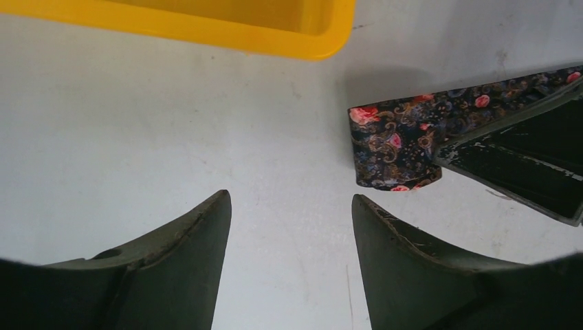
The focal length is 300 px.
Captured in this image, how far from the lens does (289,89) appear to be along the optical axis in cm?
21.1

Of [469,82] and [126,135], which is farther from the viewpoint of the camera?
[469,82]

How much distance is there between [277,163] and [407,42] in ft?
0.43

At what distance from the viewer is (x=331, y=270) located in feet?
0.82

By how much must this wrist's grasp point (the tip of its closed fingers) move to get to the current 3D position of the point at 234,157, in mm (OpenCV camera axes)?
(-40, -24, 65)

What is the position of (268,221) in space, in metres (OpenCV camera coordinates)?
(-0.020, 0.044, 0.231)

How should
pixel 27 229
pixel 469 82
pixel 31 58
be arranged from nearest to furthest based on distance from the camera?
pixel 31 58 → pixel 27 229 → pixel 469 82

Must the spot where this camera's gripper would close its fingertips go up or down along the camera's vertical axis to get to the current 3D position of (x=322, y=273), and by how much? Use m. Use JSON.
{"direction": "down", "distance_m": 0.073}

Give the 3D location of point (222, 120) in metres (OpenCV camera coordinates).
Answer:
(-0.050, -0.032, 0.208)

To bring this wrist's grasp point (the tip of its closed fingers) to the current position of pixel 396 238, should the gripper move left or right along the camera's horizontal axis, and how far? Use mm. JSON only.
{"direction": "right", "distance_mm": 33}

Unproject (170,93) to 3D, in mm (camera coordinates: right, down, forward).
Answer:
(-83, -49, 198)

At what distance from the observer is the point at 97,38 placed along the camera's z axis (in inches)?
7.21

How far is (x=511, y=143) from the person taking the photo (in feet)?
0.52

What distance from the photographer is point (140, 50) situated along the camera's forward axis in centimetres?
18.9

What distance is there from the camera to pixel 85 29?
0.18 m

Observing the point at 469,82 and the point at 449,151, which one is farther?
the point at 469,82

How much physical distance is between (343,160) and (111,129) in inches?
6.52

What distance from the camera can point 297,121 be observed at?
0.22 m

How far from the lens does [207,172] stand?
0.21 meters

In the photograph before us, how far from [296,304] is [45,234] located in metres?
0.20

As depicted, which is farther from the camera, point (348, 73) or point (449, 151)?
point (348, 73)

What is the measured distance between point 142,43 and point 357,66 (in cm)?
14.6

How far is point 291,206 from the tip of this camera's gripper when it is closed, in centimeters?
8.3

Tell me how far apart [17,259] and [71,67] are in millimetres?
139

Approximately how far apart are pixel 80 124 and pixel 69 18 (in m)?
0.09

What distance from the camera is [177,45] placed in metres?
0.19

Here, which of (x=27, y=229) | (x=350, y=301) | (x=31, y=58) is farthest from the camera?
(x=350, y=301)
